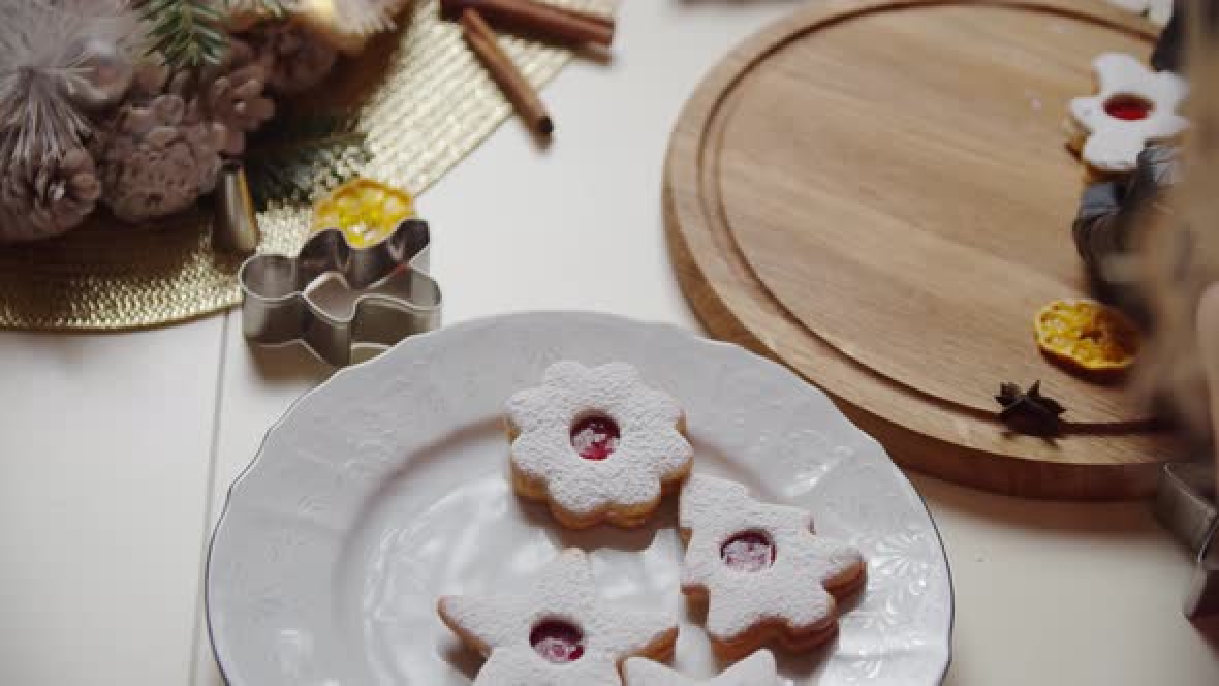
how far away is the surface at (982, 447) from the camera in this shot
Use meters.
Answer:
About 0.687 metres.
Which of the cinnamon stick at (505, 71) and the flower shaped cookie at (596, 445) is at the front, depth-wise?
Answer:
The flower shaped cookie.
Quick one: depth of the pine cone at (158, 158)? Use meters.
Answer:
About 0.722 metres.
Does the metal cookie cutter at (341, 294) fall at a range of less than 0.4 metres from the camera?
Answer:
No.
how far is it the pine cone at (158, 158) to the dried orange slice at (364, 211)
Use meters.
Answer:
About 0.075 metres.
Tell me the distance between the camera and the surface at (385, 71). Use meters.
Answer:
About 0.819 metres.
What depth would a depth sensor at the camera report for the dried orange slice at (364, 211)? Use meters.
Answer:
About 0.750 metres.
Give the 3D distance separating the metal cookie cutter at (341, 294) and the surface at (583, 13). Use meters.
Answer:
About 0.189 metres.
